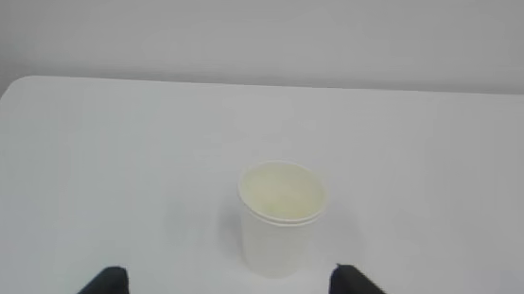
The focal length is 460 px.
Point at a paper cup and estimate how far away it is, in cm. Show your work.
Position in the image: (283, 195)
Endpoints: (282, 162), (282, 276)
Apparent size = 276 − 162 = 114 px
Physical size ≈ 10.0 cm
Depth = focal length × physical size ÷ apparent size = 460 × 10.0 ÷ 114 = 40.4 cm
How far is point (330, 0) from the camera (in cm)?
59.8
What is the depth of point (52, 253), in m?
0.42
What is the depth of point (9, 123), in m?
0.58
